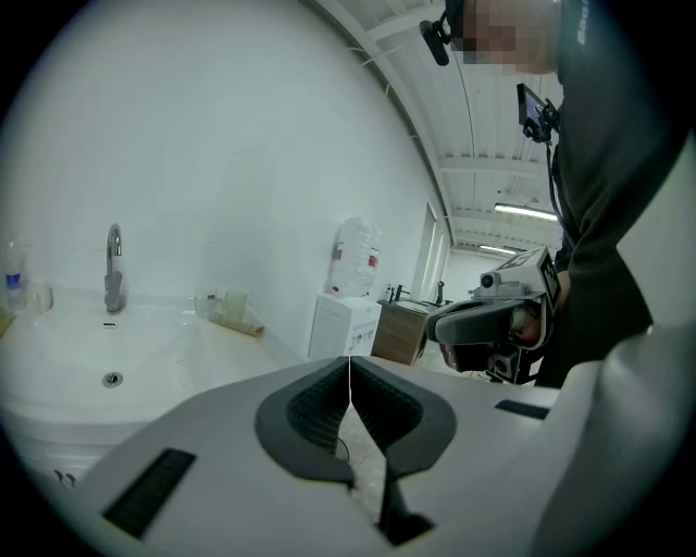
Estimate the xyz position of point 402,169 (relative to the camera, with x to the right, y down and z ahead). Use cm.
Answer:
(58.9, -116.2, 153.2)

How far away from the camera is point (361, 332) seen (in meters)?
0.898

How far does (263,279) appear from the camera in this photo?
0.705 metres

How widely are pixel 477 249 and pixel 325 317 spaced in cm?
503.3

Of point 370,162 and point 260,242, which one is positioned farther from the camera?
point 370,162

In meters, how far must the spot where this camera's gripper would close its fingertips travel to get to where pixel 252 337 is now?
0.479

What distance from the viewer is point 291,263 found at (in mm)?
806

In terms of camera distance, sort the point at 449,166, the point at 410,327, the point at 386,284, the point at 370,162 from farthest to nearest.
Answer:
the point at 449,166 → the point at 386,284 → the point at 410,327 → the point at 370,162

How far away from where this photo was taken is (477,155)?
62.64 inches

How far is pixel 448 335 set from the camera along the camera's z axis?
120 mm

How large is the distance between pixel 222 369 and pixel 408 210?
2.068m

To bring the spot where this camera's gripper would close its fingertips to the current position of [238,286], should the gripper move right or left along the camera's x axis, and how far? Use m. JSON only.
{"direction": "left", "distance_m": 0.473}

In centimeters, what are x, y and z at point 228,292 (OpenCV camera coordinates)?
(-43.2, 5.6, 51.6)

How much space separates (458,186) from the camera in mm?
2473

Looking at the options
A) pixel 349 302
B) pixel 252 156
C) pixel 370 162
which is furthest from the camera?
pixel 370 162

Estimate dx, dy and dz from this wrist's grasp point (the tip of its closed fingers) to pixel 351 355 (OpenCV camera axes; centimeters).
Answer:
(1.2, 39.4, 76.8)

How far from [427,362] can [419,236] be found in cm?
176.7

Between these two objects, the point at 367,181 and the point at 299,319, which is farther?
the point at 367,181

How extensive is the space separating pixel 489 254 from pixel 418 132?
163.31 inches

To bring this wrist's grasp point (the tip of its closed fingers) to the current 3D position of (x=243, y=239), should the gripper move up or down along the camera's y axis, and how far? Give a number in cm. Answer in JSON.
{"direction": "up", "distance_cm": 20.5}

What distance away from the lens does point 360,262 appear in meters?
0.884

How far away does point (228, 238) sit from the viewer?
21.77 inches

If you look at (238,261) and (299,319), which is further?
(299,319)

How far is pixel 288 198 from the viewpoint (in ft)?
2.333

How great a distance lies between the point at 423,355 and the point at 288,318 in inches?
79.08

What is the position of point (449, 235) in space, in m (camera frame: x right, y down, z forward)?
(2.786, -1.134, 4.013)

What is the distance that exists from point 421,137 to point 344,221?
1.671 meters
